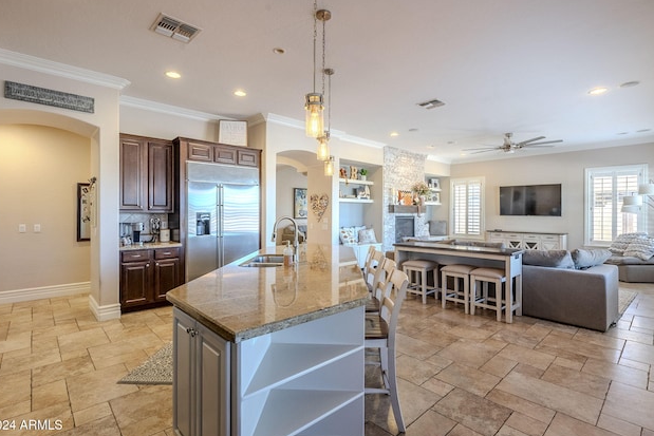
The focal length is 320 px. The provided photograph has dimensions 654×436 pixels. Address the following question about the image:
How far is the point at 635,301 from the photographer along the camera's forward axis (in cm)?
483

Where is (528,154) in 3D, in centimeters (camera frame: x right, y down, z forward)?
(532, -167, 859)

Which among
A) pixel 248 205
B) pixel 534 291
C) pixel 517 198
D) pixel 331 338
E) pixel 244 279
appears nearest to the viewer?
pixel 331 338

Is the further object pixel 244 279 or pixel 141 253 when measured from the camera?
pixel 141 253

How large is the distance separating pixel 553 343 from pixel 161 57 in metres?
5.00

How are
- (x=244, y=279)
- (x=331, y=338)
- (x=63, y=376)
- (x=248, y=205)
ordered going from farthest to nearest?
(x=248, y=205), (x=63, y=376), (x=244, y=279), (x=331, y=338)

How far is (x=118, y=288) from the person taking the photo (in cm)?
407

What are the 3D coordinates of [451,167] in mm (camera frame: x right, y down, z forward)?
(3903, -1587, 10176)

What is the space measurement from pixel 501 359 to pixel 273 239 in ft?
11.4

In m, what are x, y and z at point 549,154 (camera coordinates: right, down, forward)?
(5.68, -1.61, 8.30)

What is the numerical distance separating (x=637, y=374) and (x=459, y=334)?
1.41 meters

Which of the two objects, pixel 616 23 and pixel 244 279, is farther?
pixel 616 23

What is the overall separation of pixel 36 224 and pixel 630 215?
11236 mm

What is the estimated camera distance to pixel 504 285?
14.3ft

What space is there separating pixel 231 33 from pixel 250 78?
99 centimetres

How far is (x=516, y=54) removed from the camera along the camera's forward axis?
10.9ft

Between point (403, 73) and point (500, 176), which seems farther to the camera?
point (500, 176)

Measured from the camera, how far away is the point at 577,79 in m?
3.94

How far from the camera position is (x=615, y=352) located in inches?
122

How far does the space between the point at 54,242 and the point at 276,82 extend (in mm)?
4177

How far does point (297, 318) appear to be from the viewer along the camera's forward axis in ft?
4.51

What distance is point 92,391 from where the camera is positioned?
2.39 metres

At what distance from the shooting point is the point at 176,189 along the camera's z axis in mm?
4684
